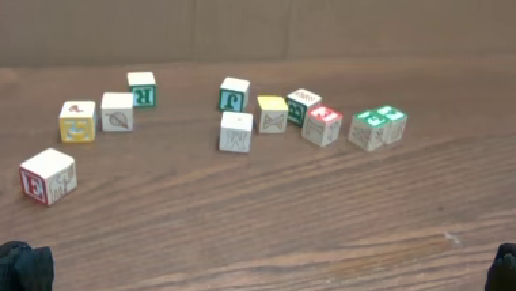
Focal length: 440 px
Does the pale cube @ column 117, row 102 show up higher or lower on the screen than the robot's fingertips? higher
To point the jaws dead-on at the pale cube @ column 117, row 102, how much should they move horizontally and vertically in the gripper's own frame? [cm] 13.7 cm to the left; 11.5 cm down
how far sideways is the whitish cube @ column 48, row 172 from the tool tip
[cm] 15.8 cm to the left
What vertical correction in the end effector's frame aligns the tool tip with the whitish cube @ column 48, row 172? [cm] 11.8 cm down
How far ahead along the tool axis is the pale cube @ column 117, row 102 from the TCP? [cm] 33.4 cm
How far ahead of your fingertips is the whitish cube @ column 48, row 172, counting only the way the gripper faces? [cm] 21.3 cm
